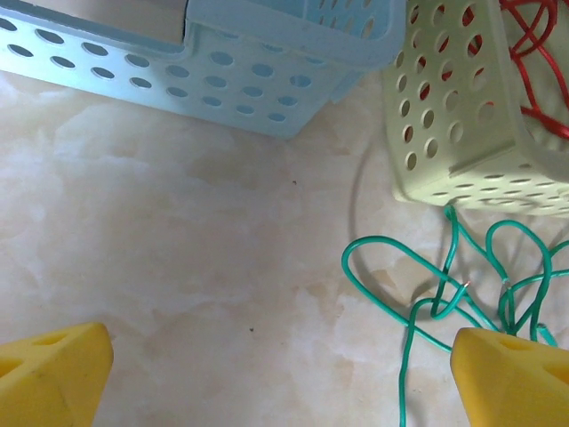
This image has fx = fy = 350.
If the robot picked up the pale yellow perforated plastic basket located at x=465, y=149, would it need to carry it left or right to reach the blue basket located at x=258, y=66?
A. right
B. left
B
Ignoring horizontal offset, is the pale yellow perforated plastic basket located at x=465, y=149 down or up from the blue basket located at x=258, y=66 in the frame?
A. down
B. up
A
